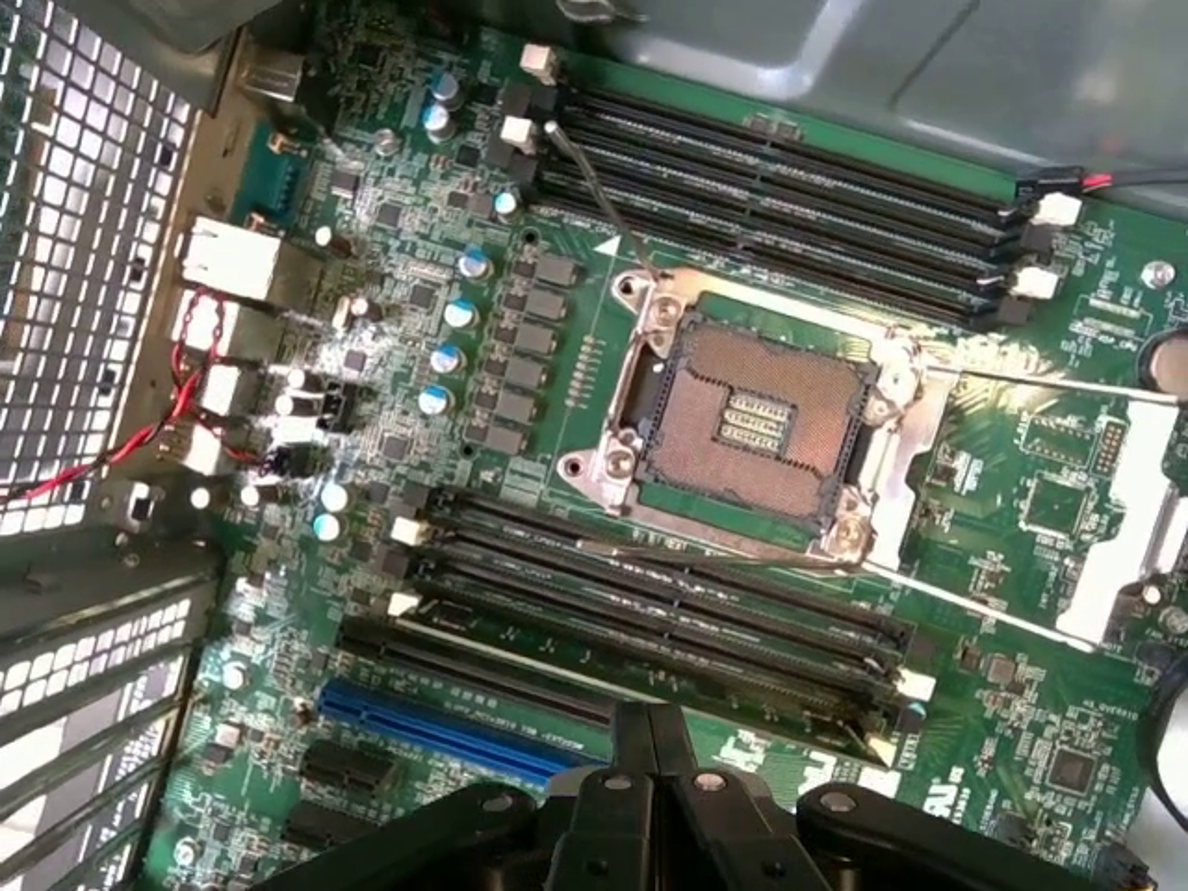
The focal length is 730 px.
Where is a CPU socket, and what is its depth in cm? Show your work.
Position in the image: (793, 435)
Edge pixels: (619, 381), (909, 468)
Size in pixels = sqrt((909 - 619)**2 + (468 - 381)**2) = 303 px
Physical size ~ 8.6 cm
Distance from the camera = focal length * physical size / size in pixels = 730 * 8.6 / 303 = 20.7 cm
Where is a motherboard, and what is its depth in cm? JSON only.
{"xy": [810, 468], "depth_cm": 21.5}
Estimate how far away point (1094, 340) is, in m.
0.212
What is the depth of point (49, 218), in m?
0.151
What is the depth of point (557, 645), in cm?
20.7
